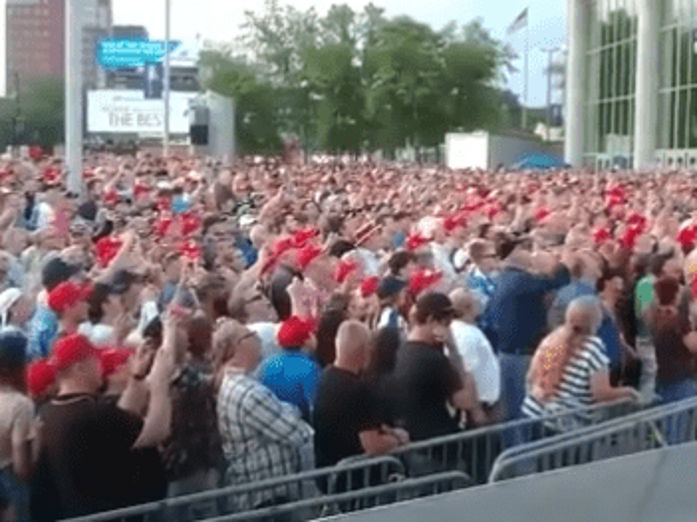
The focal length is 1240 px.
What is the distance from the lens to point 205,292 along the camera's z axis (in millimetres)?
6393

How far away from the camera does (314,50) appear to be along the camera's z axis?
17.1 ft

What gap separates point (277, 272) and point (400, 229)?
8.81 feet

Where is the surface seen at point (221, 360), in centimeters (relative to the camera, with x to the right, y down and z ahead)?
(-53, 42, 521)

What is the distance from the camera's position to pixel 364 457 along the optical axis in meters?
5.31

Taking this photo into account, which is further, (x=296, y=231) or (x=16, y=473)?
(x=296, y=231)

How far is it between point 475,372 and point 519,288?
113cm

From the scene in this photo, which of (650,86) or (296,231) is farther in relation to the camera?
(650,86)

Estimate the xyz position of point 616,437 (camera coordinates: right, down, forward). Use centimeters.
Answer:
(130, 85, 604)

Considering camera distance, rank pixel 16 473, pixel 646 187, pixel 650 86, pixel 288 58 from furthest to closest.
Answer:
pixel 650 86, pixel 646 187, pixel 288 58, pixel 16 473

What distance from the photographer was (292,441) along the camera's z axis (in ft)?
16.7

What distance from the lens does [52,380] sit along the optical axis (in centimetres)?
468

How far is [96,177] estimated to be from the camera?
1500 cm

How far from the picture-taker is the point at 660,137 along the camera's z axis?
36.0 meters

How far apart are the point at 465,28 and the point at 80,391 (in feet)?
6.87

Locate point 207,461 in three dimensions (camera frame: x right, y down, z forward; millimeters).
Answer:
(-571, 811, 5030)

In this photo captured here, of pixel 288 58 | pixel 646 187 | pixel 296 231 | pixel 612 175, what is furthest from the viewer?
pixel 612 175

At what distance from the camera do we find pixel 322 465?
17.6ft

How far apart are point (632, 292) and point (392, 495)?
3036mm

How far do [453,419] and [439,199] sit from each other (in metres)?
8.22

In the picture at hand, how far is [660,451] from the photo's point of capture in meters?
4.07

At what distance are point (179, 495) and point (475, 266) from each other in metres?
3.77

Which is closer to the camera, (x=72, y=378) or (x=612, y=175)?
(x=72, y=378)
